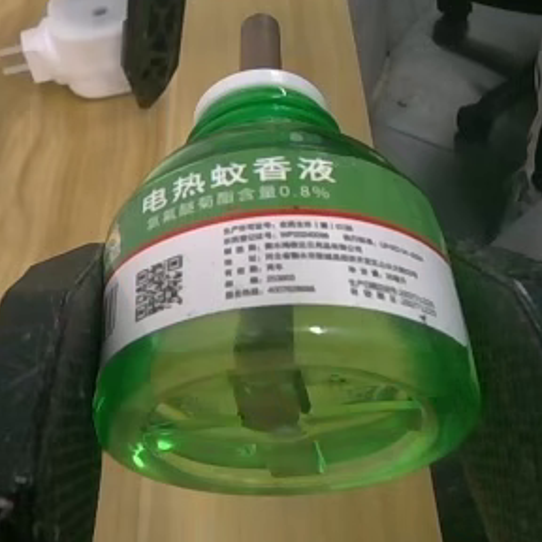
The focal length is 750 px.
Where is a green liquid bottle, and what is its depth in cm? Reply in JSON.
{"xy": [288, 347], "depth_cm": 6.7}
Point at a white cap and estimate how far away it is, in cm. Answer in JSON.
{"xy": [241, 79], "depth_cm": 9.6}
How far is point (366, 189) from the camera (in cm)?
7.8
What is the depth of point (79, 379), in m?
0.07
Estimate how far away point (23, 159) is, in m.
0.38
